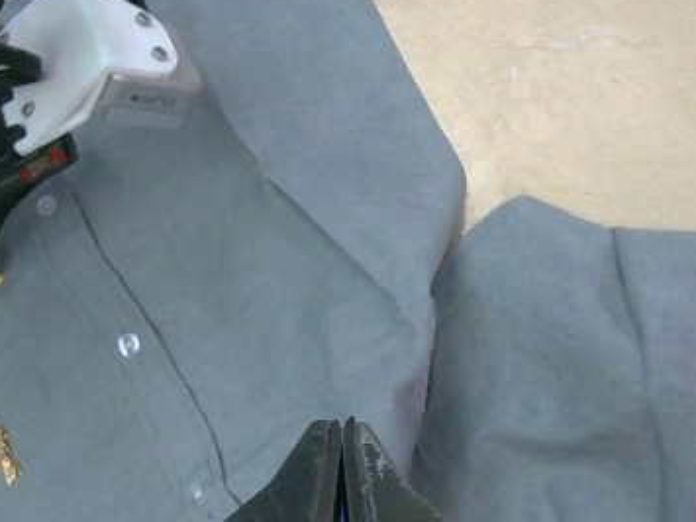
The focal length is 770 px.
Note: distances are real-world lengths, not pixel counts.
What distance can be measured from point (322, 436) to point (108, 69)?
0.205 meters

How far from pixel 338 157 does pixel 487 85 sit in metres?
0.078

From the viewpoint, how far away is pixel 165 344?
1.234ft

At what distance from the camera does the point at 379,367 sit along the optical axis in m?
0.292

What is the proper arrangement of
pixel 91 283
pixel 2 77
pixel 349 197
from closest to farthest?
pixel 2 77, pixel 349 197, pixel 91 283

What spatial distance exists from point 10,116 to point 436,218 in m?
0.175

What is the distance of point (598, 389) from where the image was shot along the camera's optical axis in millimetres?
297

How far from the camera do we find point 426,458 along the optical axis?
1.072 ft

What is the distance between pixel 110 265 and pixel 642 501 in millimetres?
271

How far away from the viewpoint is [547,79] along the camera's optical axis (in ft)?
1.207

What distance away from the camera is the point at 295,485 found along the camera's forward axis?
10.4 cm

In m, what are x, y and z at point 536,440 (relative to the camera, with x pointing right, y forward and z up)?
(0.077, 0.311, -0.074)

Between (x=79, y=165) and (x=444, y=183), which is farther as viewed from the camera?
(x=79, y=165)

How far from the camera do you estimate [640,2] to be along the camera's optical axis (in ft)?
1.205

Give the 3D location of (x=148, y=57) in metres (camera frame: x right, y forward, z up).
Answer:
(-0.076, 0.304, 0.077)

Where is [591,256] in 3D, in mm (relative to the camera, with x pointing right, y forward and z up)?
(101, 322, 2)

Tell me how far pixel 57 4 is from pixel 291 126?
0.393ft

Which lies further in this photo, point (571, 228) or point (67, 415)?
point (67, 415)

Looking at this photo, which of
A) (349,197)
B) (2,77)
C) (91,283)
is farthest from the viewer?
(91,283)

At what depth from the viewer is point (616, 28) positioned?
1.204ft

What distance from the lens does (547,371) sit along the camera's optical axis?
12.19 inches

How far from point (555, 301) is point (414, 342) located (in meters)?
0.066

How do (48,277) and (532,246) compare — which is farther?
(48,277)
